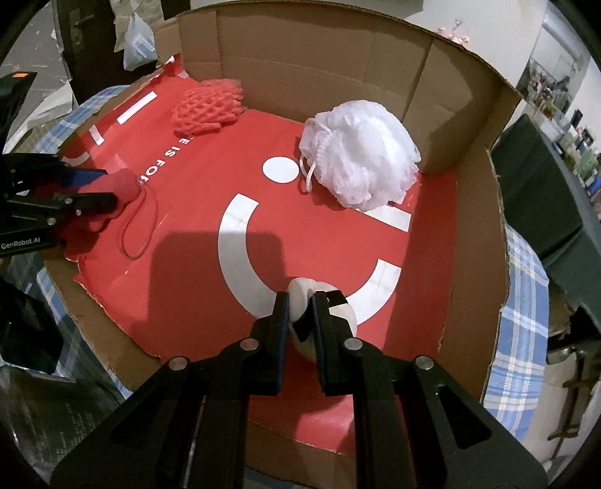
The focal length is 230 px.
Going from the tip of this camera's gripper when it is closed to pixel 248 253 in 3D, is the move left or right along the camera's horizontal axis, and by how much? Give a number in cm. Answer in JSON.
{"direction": "left", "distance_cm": 3.5}

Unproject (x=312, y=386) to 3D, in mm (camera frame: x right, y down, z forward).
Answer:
(8, 85, 116)

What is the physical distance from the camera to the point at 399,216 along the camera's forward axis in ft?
0.605

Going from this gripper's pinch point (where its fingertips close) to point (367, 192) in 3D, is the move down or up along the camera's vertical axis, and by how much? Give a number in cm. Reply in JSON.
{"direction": "up", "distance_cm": 7.0}

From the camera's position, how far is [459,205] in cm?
15.4

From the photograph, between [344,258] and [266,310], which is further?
[344,258]

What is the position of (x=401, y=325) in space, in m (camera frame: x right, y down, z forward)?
(0.067, 0.056, 0.134)

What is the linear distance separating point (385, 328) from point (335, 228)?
0.081 meters

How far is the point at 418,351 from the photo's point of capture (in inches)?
4.50

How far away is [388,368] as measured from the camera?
64mm

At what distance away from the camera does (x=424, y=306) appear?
0.432 feet

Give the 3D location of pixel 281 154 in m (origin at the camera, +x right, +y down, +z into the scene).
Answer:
(-0.016, -0.080, 0.206)

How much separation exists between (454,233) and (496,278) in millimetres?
73

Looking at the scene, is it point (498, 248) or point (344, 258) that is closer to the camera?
point (498, 248)

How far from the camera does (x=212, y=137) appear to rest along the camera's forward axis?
21.4 cm

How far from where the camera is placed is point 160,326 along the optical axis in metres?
0.124

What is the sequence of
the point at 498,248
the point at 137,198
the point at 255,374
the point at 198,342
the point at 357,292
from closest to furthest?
the point at 255,374 < the point at 498,248 < the point at 198,342 < the point at 357,292 < the point at 137,198

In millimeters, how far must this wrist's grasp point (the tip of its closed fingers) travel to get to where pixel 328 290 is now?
18

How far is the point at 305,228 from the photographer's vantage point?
0.559 feet

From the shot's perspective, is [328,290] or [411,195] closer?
[328,290]

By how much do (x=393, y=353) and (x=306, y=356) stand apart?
0.058 m

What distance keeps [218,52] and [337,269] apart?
0.264 m

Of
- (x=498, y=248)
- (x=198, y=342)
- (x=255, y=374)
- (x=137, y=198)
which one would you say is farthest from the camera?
(x=137, y=198)

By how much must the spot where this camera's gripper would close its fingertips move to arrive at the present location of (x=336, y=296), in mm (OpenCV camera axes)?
(20, -4, -1)

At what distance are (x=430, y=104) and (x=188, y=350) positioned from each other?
260 mm

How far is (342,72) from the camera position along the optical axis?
16.8 centimetres

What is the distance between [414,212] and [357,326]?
114 mm
